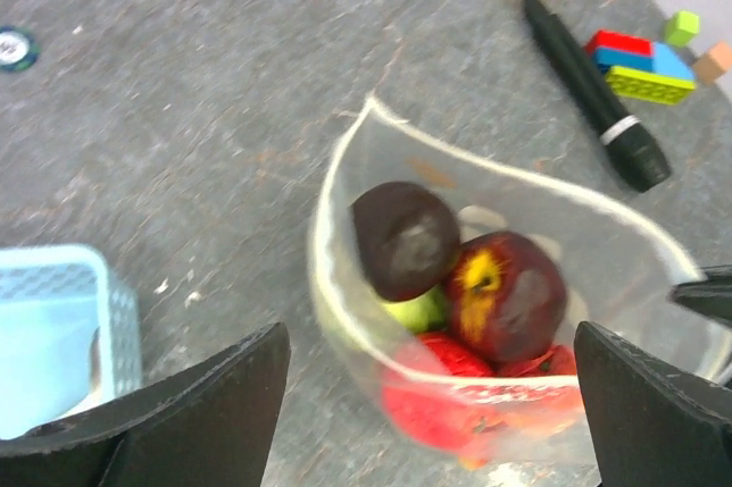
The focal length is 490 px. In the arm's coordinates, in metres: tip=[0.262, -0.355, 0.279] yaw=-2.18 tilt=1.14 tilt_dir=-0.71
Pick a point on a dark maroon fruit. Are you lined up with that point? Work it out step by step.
Dark maroon fruit: pixel (405, 221)
Spot straight below the gripper: (390, 359)
Gap right in the picture ≈ 0.005 m
Gap up in the picture ≈ 0.069 m
Picture right, in the arm's axes = (cos(yaw), sin(yaw)) = (cos(-2.18), sin(-2.18)) = (-0.572, -0.820)
Picture up, in the arm's axes = (-sin(yaw), cos(yaw)) = (0.820, -0.572)
Move = gap right · picture right + gap up · picture up = 0.005 · (-0.572, -0.820) + 0.069 · (0.820, -0.572) = (0.054, -0.044) m
New position = tip + move = (0.262, -0.355) + (0.054, -0.044) = (0.316, -0.399) m
Distance to move = √(0.054² + (-0.044)²) = 0.070 m
Lined up (within 0.02 m)? 0.070 ≥ 0.02, so no
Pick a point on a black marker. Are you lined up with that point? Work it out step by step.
Black marker: pixel (633, 150)
Spot straight below the gripper: (390, 359)
Gap right in the picture ≈ 0.246 m
Gap up in the picture ≈ 0.209 m
Picture right, in the arm's axes = (cos(yaw), sin(yaw)) = (cos(-2.18), sin(-2.18)) = (-0.572, -0.820)
Picture up, in the arm's axes = (-sin(yaw), cos(yaw)) = (0.820, -0.572)
Move = gap right · picture right + gap up · picture up = 0.246 · (-0.572, -0.820) + 0.209 · (0.820, -0.572) = (0.031, -0.321) m
New position = tip + move = (0.262, -0.355) + (0.031, -0.321) = (0.293, -0.676) m
Distance to move = √(0.031² + (-0.321)²) = 0.322 m
Lined up (within 0.02 m)? 0.322 ≥ 0.02, so no
